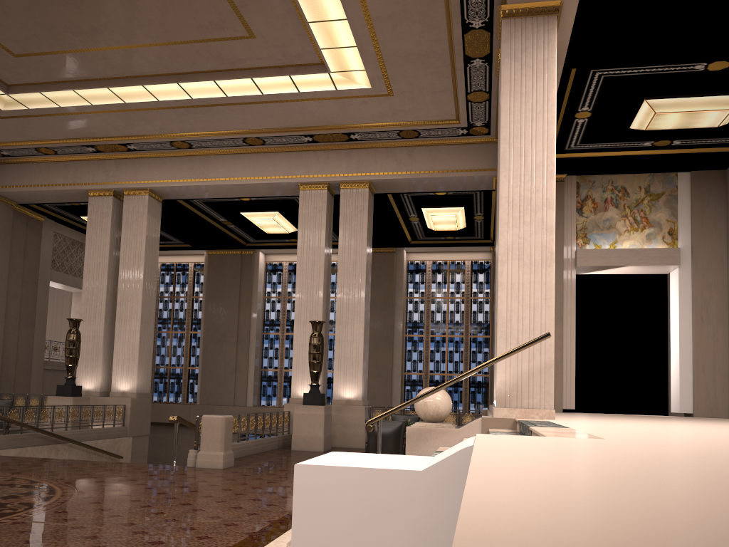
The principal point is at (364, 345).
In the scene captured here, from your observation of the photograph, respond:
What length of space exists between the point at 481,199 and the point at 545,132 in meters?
8.73

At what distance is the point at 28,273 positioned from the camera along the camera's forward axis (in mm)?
18614

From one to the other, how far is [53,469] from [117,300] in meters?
7.94

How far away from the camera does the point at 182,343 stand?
23.7 metres

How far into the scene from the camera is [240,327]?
22604 mm

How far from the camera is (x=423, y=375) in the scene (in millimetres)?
21830

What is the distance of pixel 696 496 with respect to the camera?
1.45 m

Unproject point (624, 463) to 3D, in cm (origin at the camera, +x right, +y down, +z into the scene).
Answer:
(93, 42, 223)

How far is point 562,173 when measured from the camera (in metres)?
14.2

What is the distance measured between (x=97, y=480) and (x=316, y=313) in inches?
309

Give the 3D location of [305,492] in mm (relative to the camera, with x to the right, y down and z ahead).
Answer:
(-305, 762, 3252)

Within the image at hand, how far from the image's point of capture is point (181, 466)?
31.9 feet

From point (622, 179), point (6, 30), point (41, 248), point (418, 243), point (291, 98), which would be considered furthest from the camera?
point (418, 243)

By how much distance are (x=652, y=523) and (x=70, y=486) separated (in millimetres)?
7656

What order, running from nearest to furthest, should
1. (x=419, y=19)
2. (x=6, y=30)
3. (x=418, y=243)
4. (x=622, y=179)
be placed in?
1. (x=419, y=19)
2. (x=6, y=30)
3. (x=622, y=179)
4. (x=418, y=243)

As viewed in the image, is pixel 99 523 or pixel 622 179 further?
pixel 622 179

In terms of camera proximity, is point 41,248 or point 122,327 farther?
point 41,248

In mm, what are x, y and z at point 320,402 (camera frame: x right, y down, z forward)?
(-950, 1221, 13388)

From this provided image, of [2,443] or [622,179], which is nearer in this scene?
[2,443]

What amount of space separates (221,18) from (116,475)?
7.60 m

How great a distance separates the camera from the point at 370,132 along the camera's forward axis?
1439cm

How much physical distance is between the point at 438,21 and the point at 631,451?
9367 millimetres

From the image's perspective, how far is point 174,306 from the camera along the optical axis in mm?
23835
